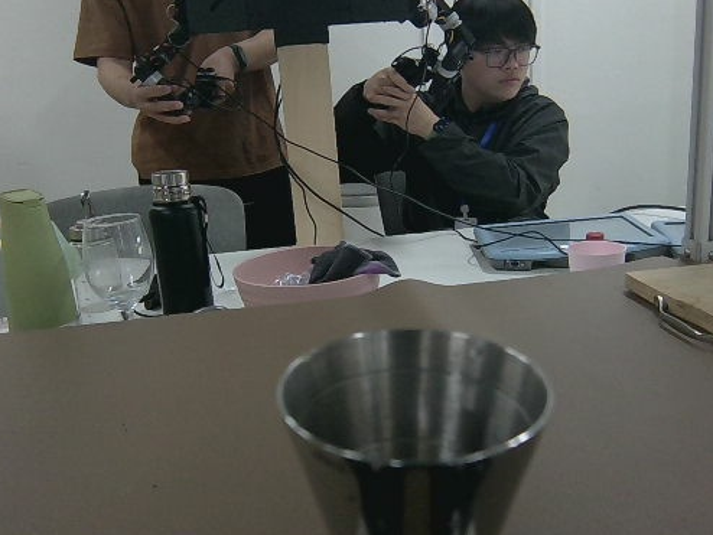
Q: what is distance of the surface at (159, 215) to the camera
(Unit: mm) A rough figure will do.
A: ~882 mm.
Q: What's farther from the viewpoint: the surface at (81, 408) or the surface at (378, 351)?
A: The surface at (81, 408).
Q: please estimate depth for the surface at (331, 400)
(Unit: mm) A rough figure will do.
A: ~220 mm.
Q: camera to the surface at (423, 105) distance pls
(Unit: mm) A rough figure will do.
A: ~1355 mm.
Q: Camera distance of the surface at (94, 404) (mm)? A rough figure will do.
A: ~513 mm.
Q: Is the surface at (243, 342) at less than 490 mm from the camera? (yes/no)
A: No.
